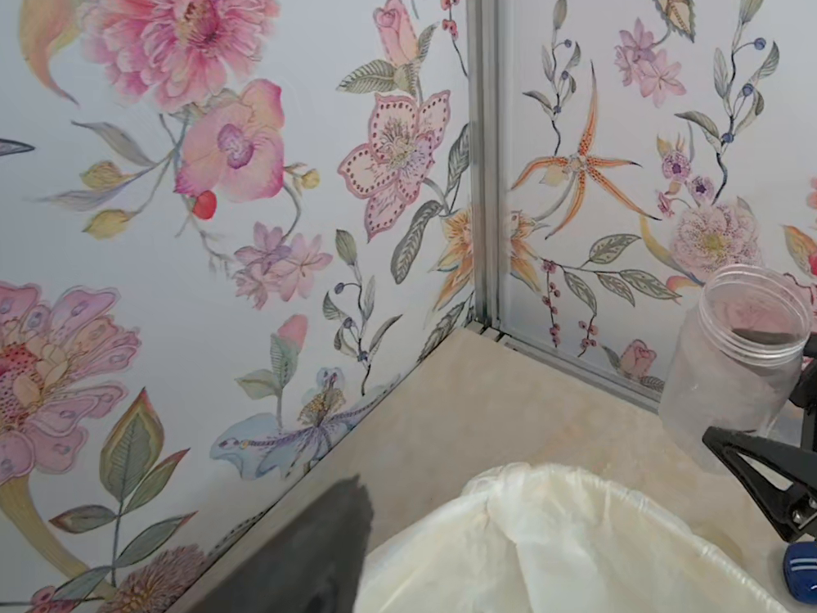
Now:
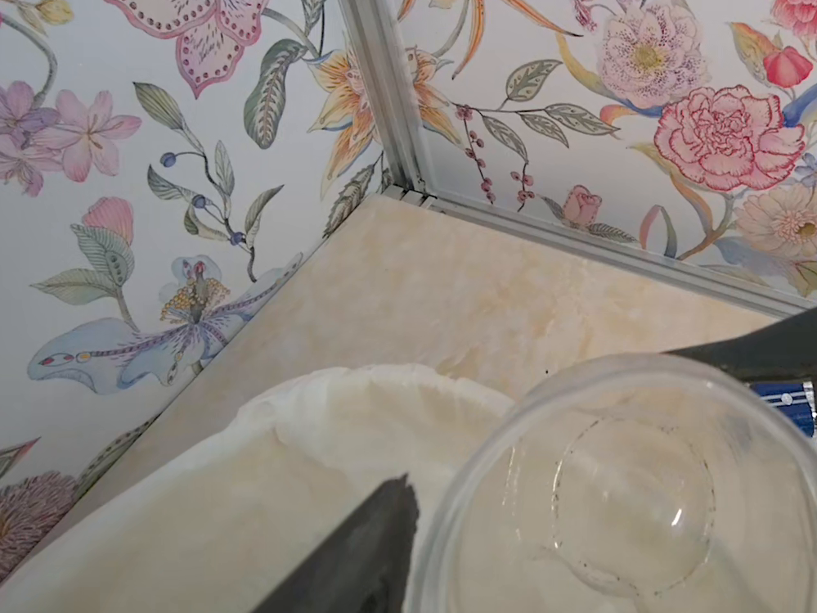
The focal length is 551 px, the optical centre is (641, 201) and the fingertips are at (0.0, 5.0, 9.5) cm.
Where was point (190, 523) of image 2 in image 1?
[432, 566]
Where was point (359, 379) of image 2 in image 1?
[542, 472]
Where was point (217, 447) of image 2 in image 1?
[455, 508]
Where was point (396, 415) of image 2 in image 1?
[563, 502]
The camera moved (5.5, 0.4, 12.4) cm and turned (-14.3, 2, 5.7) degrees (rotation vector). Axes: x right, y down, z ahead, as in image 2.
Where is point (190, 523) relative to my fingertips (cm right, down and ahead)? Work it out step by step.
Same point in image 1: (432, 566)
Lens distortion: small
With the camera's turn undone = (432, 566) rotated by (14.3, -2, -5.7) degrees = (464, 413)
Disparity in x = 464 - 190 = 274 px
Pixels from centre = 464 - 641 = -177 px
Depth = (focal length * move right - pixels from centre * move ahead) / disparity = (551 * 5.5 - (-177) * 12.4) / 274 = (3030.5 - (-2194.8)) / 274 = 5225.3 / 274 = 19.1 cm
Right of the camera ≈ -15.6 cm
Down from the camera ≈ 10.5 cm
From the fingertips = (right, down, depth) - fingertips = (-15.6, 10.5, 19.1) - (0.0, 5.0, 9.5) = (-15.6, 5.5, 9.6) cm
Between the fingers? no
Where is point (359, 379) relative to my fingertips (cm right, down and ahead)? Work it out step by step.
Same point in image 1: (542, 472)
Lens distortion: small
With the camera's turn undone = (542, 472) rotated by (14.3, -2, -5.7) degrees = (550, 327)
Disparity in x = 550 - 359 = 191 px
Pixels from centre = 550 - 641 = -91 px
Depth = (focal length * move right - pixels from centre * move ahead) / disparity = (551 * 5.5 - (-91) * 12.4) / 191 = (3030.5 - (-1128.4)) / 191 = 4158.9 / 191 = 21.8 cm
Right of the camera ≈ -11.2 cm
Down from the camera ≈ 6.6 cm
From the fingertips = (right, down, depth) - fingertips = (-11.2, 6.6, 21.8) - (0.0, 5.0, 9.5) = (-11.2, 1.6, 12.3) cm
Between the fingers? no
